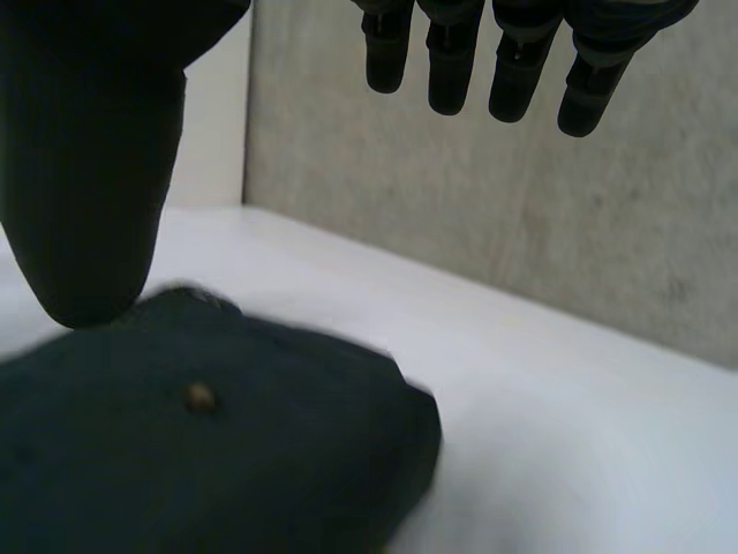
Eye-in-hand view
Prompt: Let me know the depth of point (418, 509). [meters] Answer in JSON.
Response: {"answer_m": 0.257}

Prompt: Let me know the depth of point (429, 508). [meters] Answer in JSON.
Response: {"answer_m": 0.262}

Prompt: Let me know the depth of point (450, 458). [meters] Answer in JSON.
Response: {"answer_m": 0.306}

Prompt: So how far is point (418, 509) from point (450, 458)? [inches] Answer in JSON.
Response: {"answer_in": 2.2}

